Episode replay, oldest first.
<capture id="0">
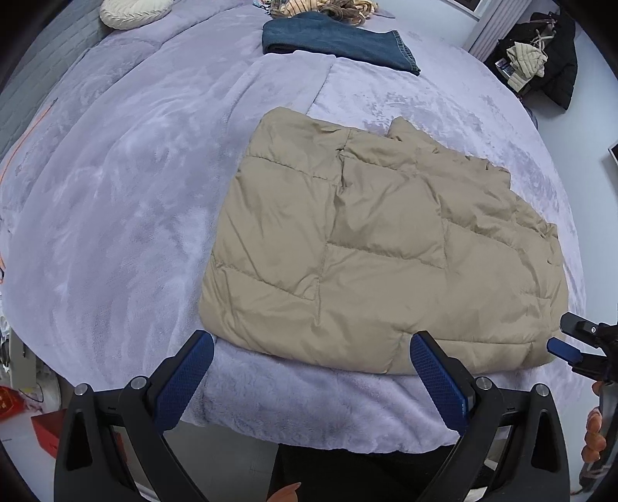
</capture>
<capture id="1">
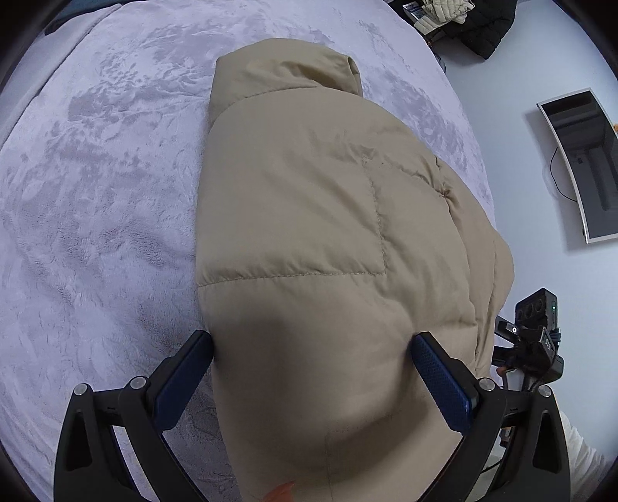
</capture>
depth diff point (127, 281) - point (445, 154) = -25 centimeters.
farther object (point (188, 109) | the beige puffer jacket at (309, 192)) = Point (188, 109).
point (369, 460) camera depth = 9 centimeters.
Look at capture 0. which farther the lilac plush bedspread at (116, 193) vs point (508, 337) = The lilac plush bedspread at (116, 193).
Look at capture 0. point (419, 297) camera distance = 20 centimeters.
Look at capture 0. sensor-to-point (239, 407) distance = 19 centimeters.
